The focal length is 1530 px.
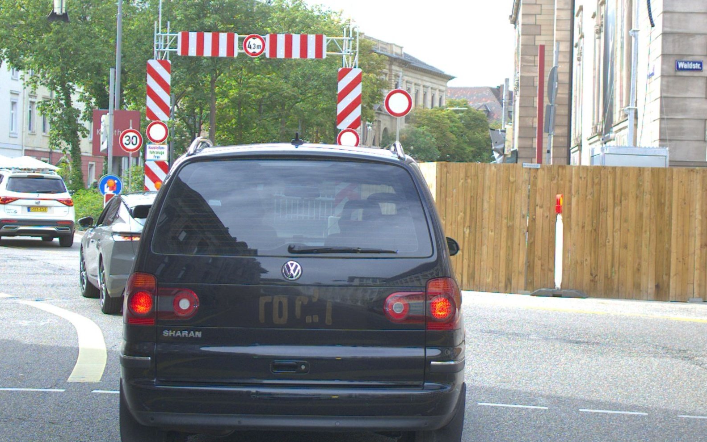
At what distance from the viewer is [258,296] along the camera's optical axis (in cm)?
698

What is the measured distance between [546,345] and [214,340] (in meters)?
9.08

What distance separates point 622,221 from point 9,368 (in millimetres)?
12671

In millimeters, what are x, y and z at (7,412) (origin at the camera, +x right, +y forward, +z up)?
(-2309, 10205, -1269)

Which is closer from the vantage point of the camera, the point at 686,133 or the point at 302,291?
the point at 302,291

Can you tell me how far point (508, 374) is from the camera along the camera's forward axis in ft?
42.8

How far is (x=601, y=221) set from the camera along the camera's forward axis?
76.4ft

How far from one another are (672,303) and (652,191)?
75.3 inches

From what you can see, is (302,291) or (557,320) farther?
(557,320)

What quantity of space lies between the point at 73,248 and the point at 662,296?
13895 millimetres

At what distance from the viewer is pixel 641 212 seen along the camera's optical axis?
23145mm

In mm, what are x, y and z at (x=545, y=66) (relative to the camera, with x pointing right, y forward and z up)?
(7317, 58375, 5851)

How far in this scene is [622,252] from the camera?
23.2 metres

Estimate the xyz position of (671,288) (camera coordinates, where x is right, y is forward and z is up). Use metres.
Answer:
(4.78, 23.05, -1.01)

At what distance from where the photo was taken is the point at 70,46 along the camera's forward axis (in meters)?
53.7

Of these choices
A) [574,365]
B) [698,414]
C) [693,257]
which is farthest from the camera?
[693,257]

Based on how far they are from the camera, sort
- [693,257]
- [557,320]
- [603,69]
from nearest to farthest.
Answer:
[557,320], [693,257], [603,69]

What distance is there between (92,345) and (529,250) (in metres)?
10.4

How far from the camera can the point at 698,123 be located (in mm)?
28080

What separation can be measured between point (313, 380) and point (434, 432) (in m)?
0.60

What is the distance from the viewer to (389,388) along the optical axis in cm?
701

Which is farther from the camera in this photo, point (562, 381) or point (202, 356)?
point (562, 381)

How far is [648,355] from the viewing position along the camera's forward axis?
49.6ft
